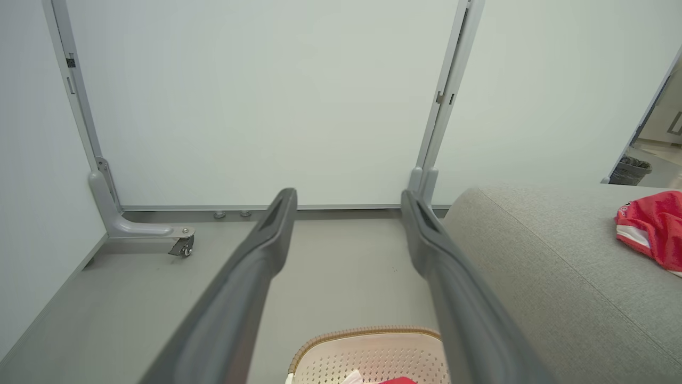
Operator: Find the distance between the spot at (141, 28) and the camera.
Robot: I'd estimate 58.3 cm.
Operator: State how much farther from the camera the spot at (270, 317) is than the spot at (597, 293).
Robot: The spot at (270, 317) is farther by 25.3 cm.
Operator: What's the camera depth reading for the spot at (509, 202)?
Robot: I'd estimate 55.1 cm.
